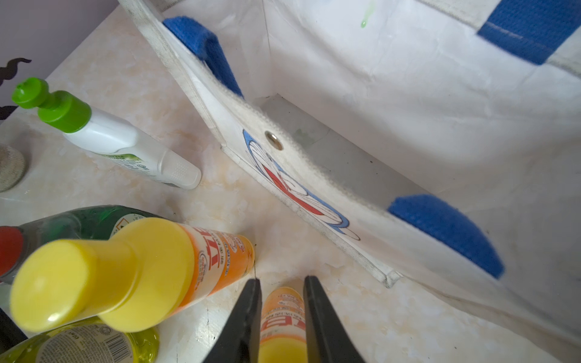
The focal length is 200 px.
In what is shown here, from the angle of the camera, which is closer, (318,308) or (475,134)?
(318,308)

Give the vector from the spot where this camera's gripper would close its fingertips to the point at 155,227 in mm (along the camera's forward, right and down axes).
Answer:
(22, -74, -22)

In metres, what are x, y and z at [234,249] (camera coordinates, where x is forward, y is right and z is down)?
(0.200, -0.048, 0.068)

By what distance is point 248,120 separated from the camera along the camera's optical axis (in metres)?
0.103

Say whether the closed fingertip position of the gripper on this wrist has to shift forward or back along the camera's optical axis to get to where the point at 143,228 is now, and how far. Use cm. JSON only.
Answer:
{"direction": "forward", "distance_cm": 1.8}

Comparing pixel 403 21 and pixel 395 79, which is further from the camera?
pixel 395 79

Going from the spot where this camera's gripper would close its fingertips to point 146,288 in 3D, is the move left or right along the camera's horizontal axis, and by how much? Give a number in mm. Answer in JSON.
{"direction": "left", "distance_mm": 66}

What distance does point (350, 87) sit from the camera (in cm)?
23.8

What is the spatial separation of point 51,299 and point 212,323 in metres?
0.254

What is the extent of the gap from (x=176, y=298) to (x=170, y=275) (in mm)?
12

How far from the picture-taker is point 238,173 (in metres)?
0.338

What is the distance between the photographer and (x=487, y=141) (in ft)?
0.559

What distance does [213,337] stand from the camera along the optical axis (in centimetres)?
27.0

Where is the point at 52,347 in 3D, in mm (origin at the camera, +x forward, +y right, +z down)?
(188, -213, 150)

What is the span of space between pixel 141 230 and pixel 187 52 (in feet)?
0.301

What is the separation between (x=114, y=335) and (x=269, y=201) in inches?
9.24

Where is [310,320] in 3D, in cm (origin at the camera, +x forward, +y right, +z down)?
(7.6, 1.0, 5.1)

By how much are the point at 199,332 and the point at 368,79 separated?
0.357 metres

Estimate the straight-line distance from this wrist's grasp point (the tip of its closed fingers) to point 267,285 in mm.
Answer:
212

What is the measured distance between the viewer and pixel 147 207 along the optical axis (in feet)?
1.091

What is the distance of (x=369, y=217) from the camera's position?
8.0 cm

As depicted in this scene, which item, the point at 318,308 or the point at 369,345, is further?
the point at 369,345

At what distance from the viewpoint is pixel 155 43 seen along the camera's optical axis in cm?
16.8

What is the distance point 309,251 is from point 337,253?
0.132 ft

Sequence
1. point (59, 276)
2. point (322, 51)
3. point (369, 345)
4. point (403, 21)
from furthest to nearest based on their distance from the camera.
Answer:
point (369, 345) > point (322, 51) > point (403, 21) > point (59, 276)

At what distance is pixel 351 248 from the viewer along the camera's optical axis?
0.285m

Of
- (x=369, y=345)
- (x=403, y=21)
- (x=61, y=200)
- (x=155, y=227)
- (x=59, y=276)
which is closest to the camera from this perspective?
(x=59, y=276)
